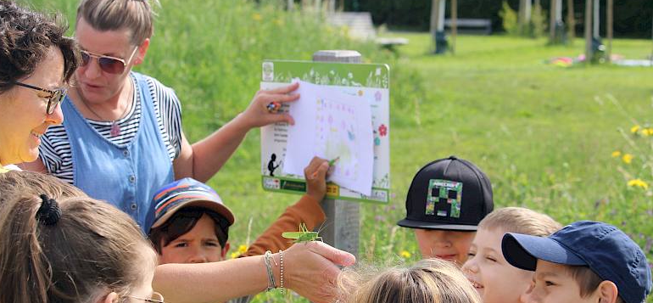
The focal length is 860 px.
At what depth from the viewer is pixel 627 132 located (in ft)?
30.9

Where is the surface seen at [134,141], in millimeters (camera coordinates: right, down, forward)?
(-701, -37, 3137)

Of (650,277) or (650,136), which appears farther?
(650,136)

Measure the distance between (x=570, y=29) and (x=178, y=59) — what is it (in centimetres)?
1669

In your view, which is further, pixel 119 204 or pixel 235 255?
pixel 235 255

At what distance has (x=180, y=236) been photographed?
3087 mm

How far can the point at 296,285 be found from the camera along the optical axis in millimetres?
2524

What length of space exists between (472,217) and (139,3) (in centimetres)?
146

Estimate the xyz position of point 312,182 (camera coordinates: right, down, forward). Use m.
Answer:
(-0.05, 0.12, 3.28)

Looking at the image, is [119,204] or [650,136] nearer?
[119,204]

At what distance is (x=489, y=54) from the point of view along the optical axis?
20.4 metres

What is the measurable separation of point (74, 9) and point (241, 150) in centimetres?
193

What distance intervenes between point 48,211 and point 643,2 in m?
32.9

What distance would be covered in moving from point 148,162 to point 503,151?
5.83 meters

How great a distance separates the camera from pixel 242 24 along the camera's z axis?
9.90 m

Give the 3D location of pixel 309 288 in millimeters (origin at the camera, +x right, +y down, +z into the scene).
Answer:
(-48, 399, 2523)

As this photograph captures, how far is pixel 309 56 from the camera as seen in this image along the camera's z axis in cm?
977

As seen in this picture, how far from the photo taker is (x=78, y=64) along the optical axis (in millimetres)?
2465

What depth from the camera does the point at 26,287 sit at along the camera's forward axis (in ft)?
5.56

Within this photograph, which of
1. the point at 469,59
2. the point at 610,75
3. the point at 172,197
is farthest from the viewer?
the point at 469,59

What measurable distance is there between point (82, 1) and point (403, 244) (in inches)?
88.3

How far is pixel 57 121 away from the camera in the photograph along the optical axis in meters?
2.43

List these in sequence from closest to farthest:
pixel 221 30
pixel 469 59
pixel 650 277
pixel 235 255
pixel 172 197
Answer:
1. pixel 650 277
2. pixel 172 197
3. pixel 235 255
4. pixel 221 30
5. pixel 469 59
